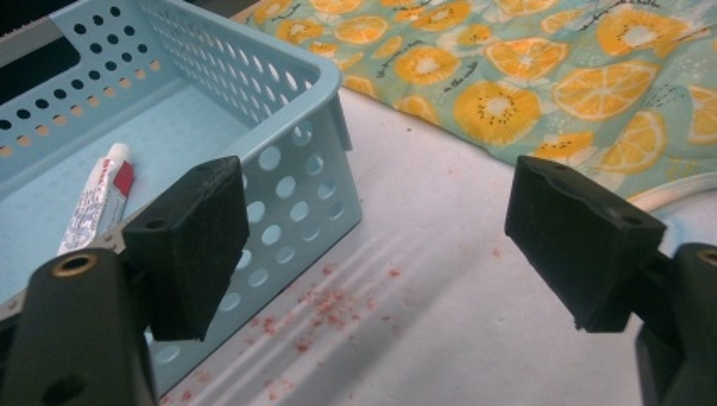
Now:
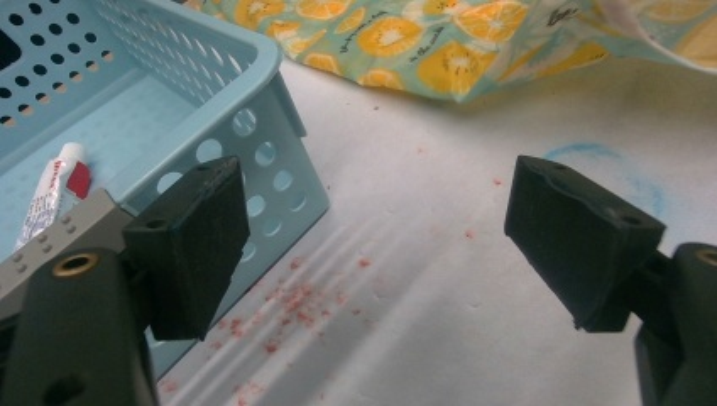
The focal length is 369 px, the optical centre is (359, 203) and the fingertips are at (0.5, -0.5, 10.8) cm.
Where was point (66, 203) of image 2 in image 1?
[112, 198]
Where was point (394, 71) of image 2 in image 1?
[429, 101]
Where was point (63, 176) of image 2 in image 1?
[111, 174]
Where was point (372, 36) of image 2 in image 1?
[408, 63]
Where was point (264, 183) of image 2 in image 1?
[310, 191]
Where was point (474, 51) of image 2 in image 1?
[507, 88]
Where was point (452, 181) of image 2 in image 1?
[481, 202]
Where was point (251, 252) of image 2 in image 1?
[289, 255]
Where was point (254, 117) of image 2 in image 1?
[311, 130]
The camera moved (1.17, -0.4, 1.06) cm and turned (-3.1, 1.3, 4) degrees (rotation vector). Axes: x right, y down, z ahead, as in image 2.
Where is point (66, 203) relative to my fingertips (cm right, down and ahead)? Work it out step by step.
In image 1: (112, 198)
Lens distortion: small
Without the rotation = (112, 198) rotated by (3.1, -1.3, -4) degrees = (99, 196)
Shift in x = 99 - 66 = 33 px
Pixels from centre = 99 - 359 = -260 px
Depth = (focal length * move right - pixels from centre * move ahead) / shift = (369 * 1.17 - (-260) * 1.06) / 33 = (431.73 - (-275.6)) / 33 = 707.33 / 33 = 21.4 cm
Right of the camera: about -17.2 cm
Down from the camera: about 0.0 cm
From the fingertips = (right, down, depth) - fingertips = (-17.2, 0.0, 21.4) - (0.5, -0.5, 10.8) = (-17.7, 0.5, 10.6) cm
Would the fingertips close on that exact spot? no
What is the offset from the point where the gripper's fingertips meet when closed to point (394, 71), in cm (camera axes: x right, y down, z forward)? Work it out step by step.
In image 1: (429, 101)
Lens distortion: small
Without the rotation = (429, 101) rotated by (3.1, -1.3, -4) degrees = (413, 75)
Shift in x = 413 - 394 = 19 px
Pixels from centre = 413 - 359 = 54 px
Depth = (focal length * move right - pixels from centre * move ahead) / shift = (369 * 1.17 - 54 * 1.06) / 19 = (431.73 - 57.24) / 19 = 374.49 / 19 = 19.7 cm
Right of the camera = (x - centre x) * depth / focal length = (394 - 359) * 19.7 / 369 = 1.9 cm
Down from the camera = (y - centre y) * depth / focal length = (71 - 203) * 19.7 / 369 = -7.0 cm
From the fingertips = (right, down, depth) - fingertips = (1.9, -7.0, 19.7) - (0.5, -0.5, 10.8) = (1.4, -6.5, 8.9) cm
Would the fingertips close on that exact spot? no
